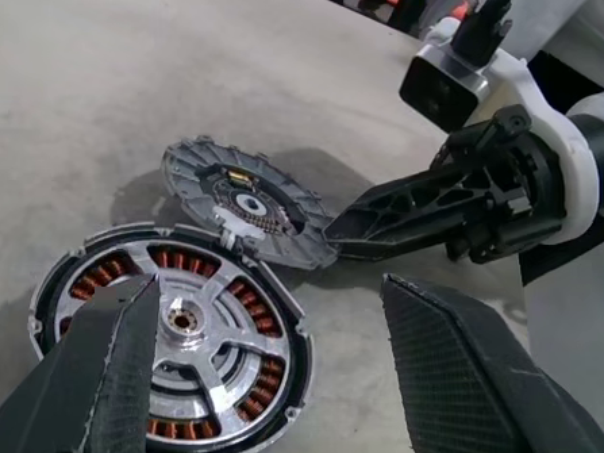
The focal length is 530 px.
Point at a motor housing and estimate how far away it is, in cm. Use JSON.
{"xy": [172, 357], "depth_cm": 14.5}
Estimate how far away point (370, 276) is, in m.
0.214
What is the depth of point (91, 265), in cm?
16.4
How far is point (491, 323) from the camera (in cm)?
7.6
